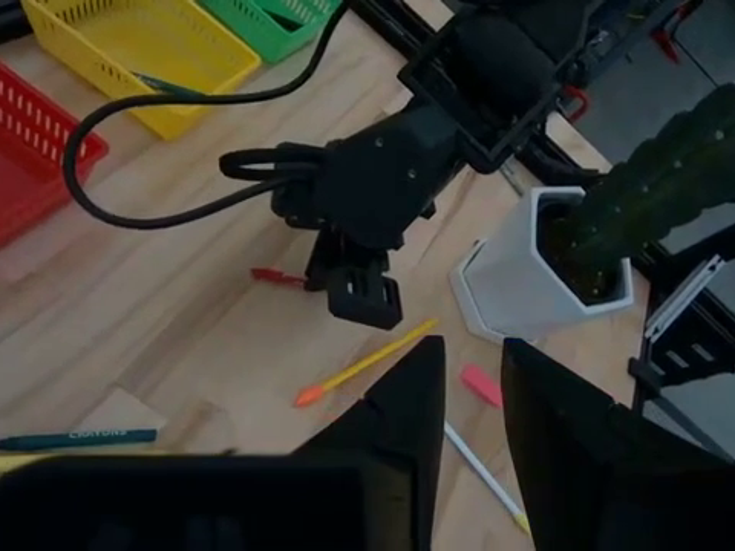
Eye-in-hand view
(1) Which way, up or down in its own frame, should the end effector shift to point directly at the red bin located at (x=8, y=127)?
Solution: In the tool frame, the vertical direction toward the red bin located at (x=8, y=127) is up.
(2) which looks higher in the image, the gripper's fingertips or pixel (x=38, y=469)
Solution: In the image, the gripper's fingertips appear higher than pixel (x=38, y=469).
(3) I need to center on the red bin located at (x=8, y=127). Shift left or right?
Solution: The answer is left.
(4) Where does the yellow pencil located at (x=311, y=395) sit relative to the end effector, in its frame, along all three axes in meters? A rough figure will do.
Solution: 0.11m left, 0.18m down and 0.26m forward, relative to the hand.
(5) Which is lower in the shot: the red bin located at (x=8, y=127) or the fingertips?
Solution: In the shot, the fingertips appear lower than the red bin located at (x=8, y=127).
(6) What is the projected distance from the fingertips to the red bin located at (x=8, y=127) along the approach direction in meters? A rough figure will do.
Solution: Close to 0.28m.
